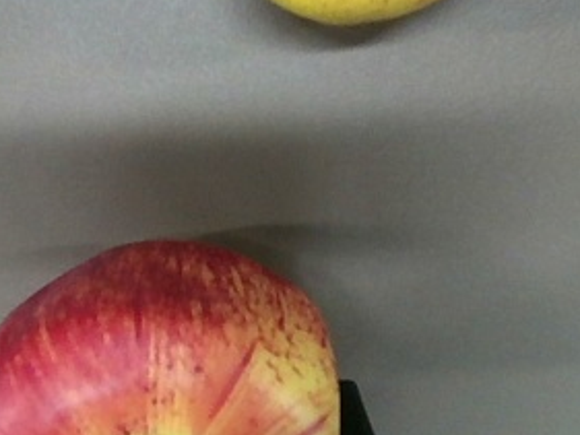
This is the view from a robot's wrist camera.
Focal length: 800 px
The estimated depth of point (314, 203) from the camera is 0.176 metres.
From the viewpoint of this photo, the apple at (149, 429) is 0.125 metres away.
Taking depth into account, point (205, 421) and the apple at (149, 429) are 0.009 metres apart.
